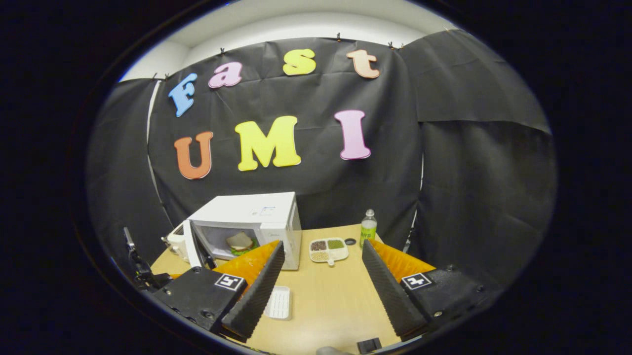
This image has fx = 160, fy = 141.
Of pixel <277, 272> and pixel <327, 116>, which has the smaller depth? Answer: Pixel <277, 272>
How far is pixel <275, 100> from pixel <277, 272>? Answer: About 893 mm
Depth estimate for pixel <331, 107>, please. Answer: About 779 mm
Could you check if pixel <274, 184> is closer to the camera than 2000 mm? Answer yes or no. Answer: Yes
